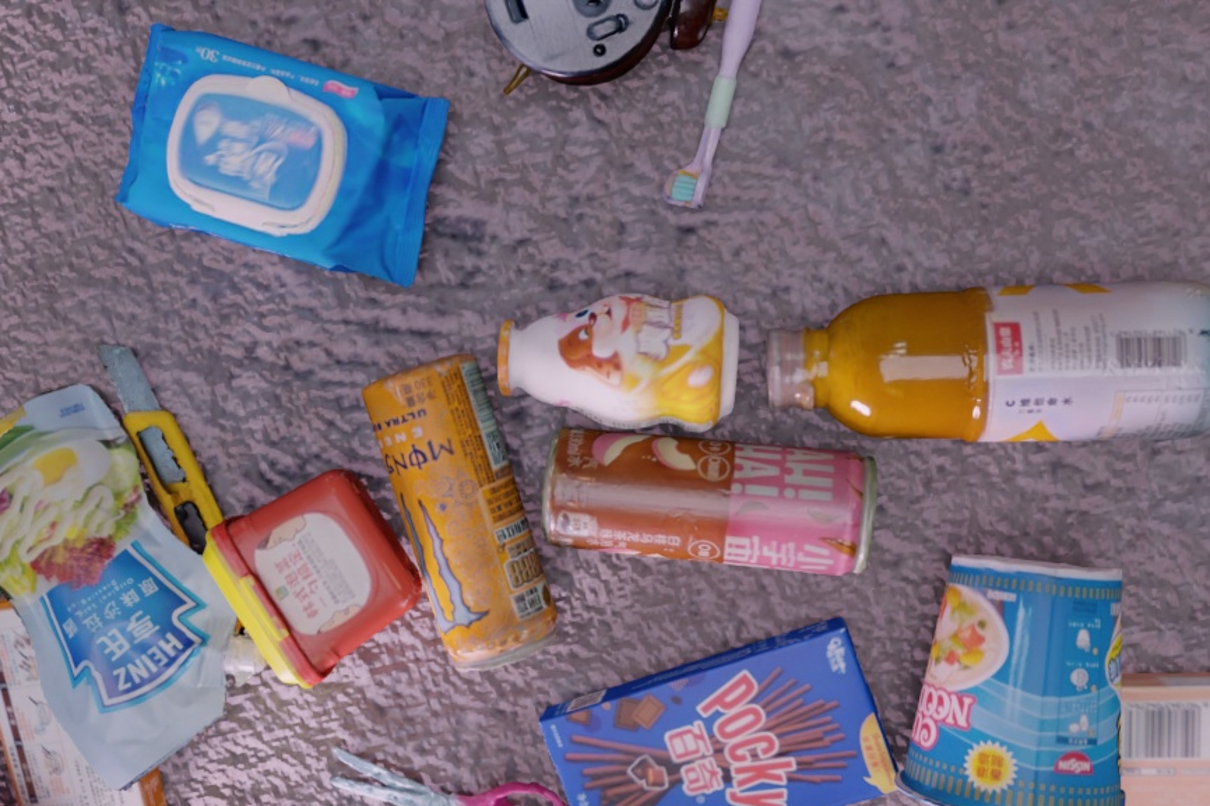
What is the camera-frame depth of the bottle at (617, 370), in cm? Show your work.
Edge pixels: (497, 358), (737, 364)
Physical size across the line of sight ≈ 11.1 cm
Size in pixels = √((737 − 497)² + (364 − 358)²) = 240 px
Focal length ≈ 1280 px
Distance = focal length × physical size ÷ size in pixels = 1280 × 11.1 ÷ 240 = 59.2 cm
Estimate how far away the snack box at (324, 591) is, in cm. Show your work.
Edge pixels: (223, 521), (322, 680)
Physical size across the line of sight ≈ 9.2 cm
Size in pixels = √((322 − 223)² + (680 − 521)²) = 187 px
Distance = focal length × physical size ÷ size in pixels = 1280 × 9.2 ÷ 187 = 63.0 cm
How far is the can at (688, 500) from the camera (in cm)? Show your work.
Edge pixels: (544, 483), (874, 517)
Physical size across the line of sight ≈ 15.5 cm
Size in pixels = √((874 − 544)² + (517 − 483)²) = 332 px
Distance = focal length × physical size ÷ size in pixels = 1280 × 15.5 ÷ 332 = 59.8 cm
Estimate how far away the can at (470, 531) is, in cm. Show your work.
Edge pixels: (414, 366), (508, 663)
Physical size across the line of sight ≈ 15.0 cm
Size in pixels = √((508 − 414)² + (663 − 366)²) = 312 px
Distance = focal length × physical size ÷ size in pixels = 1280 × 15.0 ÷ 312 = 61.5 cm
